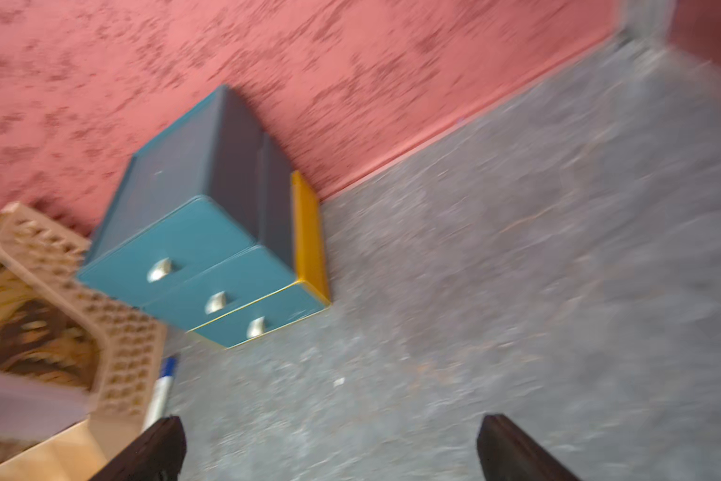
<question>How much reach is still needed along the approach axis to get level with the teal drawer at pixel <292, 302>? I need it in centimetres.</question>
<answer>27.7</answer>
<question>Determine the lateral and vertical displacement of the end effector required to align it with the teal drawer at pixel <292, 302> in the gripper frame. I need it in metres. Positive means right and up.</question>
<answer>[-0.045, -0.145]</answer>
